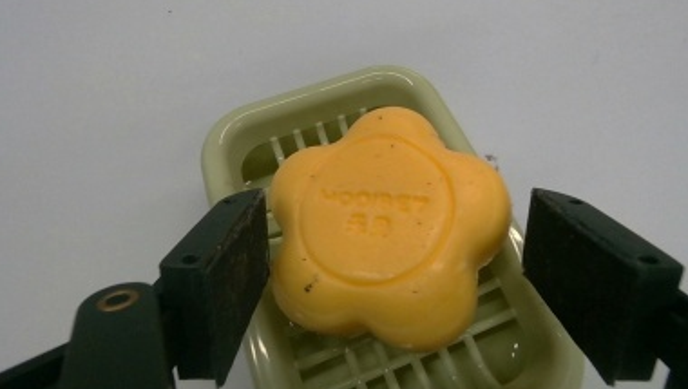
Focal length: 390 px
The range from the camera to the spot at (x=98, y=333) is 5.9 cm.
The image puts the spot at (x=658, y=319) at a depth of 6.4 cm.
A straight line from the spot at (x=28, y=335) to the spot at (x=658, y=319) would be 18.1 cm long.
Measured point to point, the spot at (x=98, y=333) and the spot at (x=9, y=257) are 12.8 cm apart.
